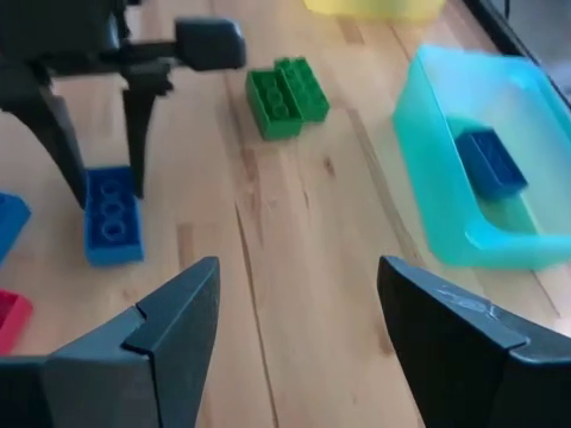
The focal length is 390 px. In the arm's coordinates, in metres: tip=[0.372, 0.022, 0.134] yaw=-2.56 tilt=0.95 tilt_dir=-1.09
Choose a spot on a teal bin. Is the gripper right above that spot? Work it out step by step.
Teal bin: at (566, 220)
Going straight down, the gripper lands at: (254, 375)
Gap right in the image ~ 0.245 m
Gap up in the image ~ 0.119 m
Image right, in the arm's axes = (cos(yaw), sin(yaw)) = (cos(-2.56), sin(-2.56)) = (-0.836, -0.549)
Image up, in the arm's axes = (-sin(yaw), cos(yaw)) = (0.549, -0.836)
Move = gap right * image right + gap up * image up = 0.245 * (-0.836, -0.549) + 0.119 * (0.549, -0.836) = (-0.139, -0.234) m
Target = tip + move = (0.372, 0.022) + (-0.139, -0.234) = (0.233, -0.212) m
Distance to move = sqrt((-0.139)**2 + (-0.234)**2) = 0.272 m
Lined up (within 0.02 m)? 0.272 >= 0.02, so no
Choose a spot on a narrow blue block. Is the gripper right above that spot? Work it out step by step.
Narrow blue block: at (497, 180)
Going straight down, the gripper lands at: (254, 375)
Gap right in the image ~ 0.196 m
Gap up in the image ~ 0.154 m
Image right, in the arm's axes = (cos(yaw), sin(yaw)) = (cos(-2.56), sin(-2.56)) = (-0.836, -0.549)
Image up, in the arm's axes = (-sin(yaw), cos(yaw)) = (0.549, -0.836)
Move = gap right * image right + gap up * image up = 0.196 * (-0.836, -0.549) + 0.154 * (0.549, -0.836) = (-0.079, -0.236) m
Target = tip + move = (0.372, 0.022) + (-0.079, -0.236) = (0.293, -0.214) m
Distance to move = sqrt((-0.079)**2 + (-0.236)**2) = 0.249 m
Lined up (within 0.02 m)? 0.249 >= 0.02, so no
